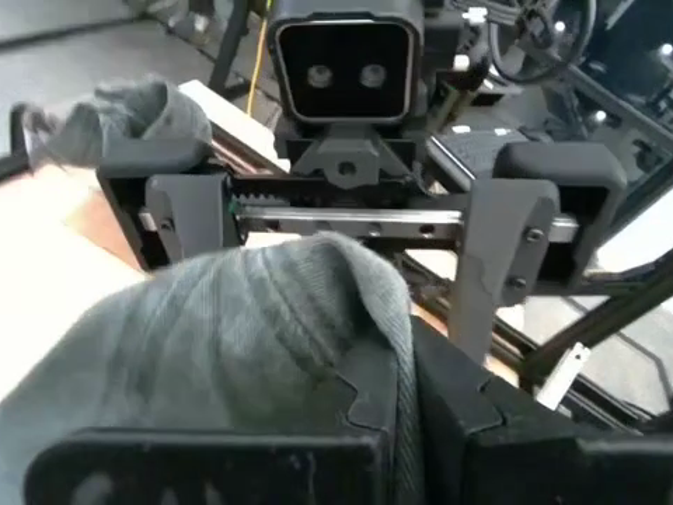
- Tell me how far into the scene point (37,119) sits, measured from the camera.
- About 0.477 m from the camera.
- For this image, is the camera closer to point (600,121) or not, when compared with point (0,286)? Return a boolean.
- False
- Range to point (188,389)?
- Looks like 0.104 m.
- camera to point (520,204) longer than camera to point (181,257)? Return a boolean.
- False
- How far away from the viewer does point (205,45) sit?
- I'd say 2.778 m.
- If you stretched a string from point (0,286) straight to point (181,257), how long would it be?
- About 0.370 m.
